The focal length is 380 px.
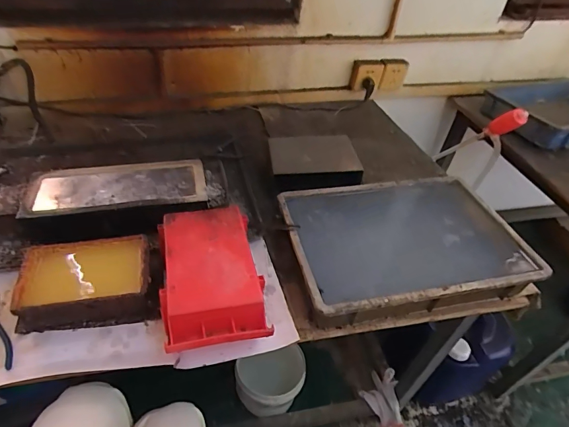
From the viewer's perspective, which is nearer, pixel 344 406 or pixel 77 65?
pixel 77 65

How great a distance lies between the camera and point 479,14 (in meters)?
1.256

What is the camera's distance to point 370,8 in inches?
44.58

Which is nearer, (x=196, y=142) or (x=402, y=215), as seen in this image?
(x=402, y=215)

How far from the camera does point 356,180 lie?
856 mm

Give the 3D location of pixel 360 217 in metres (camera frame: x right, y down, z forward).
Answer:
(0.154, 0.007, 0.789)

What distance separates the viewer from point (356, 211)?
0.790 m

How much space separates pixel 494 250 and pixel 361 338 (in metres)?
0.731

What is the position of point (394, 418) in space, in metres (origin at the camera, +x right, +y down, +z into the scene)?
(0.325, 0.613, 1.156)

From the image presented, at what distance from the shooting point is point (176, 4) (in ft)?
3.188

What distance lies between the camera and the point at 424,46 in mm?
1226

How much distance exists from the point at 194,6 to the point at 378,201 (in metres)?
0.701

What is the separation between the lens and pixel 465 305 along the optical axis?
28.89 inches

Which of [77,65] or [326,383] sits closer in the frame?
[77,65]

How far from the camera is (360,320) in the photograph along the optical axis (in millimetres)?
683

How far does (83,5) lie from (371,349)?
1.375 m

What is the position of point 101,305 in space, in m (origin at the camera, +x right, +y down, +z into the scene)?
(-0.286, 0.144, 0.569)

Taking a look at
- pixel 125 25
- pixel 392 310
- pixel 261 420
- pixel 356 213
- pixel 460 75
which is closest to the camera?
pixel 392 310

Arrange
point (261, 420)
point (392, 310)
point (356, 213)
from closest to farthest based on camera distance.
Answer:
point (392, 310) → point (356, 213) → point (261, 420)

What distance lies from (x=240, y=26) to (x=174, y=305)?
842mm

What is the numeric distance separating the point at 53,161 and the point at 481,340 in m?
1.295

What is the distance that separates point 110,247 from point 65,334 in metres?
0.157

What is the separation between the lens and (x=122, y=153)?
3.084 ft
